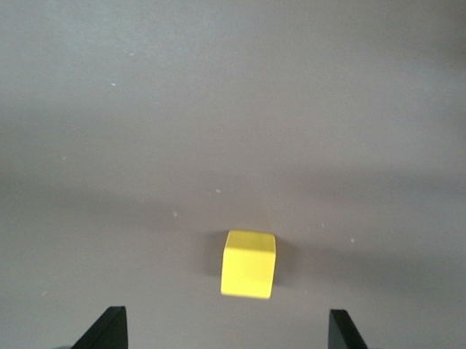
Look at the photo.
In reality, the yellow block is five centimetres wide.
